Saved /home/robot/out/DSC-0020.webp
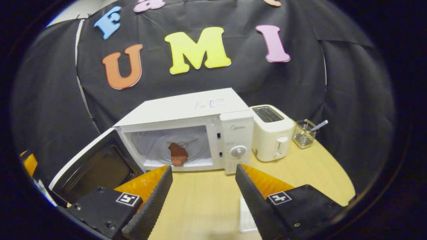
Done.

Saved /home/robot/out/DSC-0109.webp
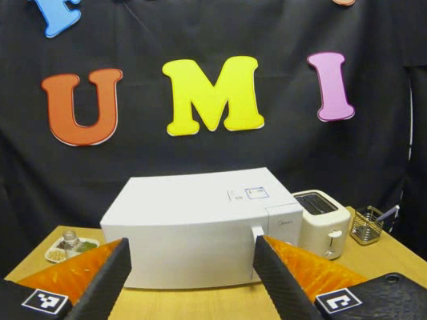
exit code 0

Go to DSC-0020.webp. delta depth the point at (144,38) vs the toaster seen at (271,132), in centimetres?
About 17.4 cm

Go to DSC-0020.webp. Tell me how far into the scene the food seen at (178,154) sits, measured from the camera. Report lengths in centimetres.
About 47.2 cm

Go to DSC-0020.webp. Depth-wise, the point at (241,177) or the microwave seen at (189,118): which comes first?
The point at (241,177)

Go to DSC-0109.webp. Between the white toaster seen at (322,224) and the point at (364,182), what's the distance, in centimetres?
About 56.6 cm

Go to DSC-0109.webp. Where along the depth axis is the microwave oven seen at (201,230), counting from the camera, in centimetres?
About 45.1 cm

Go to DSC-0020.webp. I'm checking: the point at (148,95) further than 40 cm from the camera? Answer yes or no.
Yes

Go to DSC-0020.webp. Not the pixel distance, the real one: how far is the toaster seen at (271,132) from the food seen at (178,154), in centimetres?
About 35.3 cm

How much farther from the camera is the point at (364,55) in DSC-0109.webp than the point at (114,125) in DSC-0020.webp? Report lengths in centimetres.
49.9 cm

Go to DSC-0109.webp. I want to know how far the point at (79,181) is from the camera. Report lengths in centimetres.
About 81.8 cm

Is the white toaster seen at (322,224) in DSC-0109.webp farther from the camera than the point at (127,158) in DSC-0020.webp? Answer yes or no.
Yes

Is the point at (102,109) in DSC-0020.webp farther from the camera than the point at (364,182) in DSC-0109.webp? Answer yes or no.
No

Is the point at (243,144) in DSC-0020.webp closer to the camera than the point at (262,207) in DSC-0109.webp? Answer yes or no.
Yes

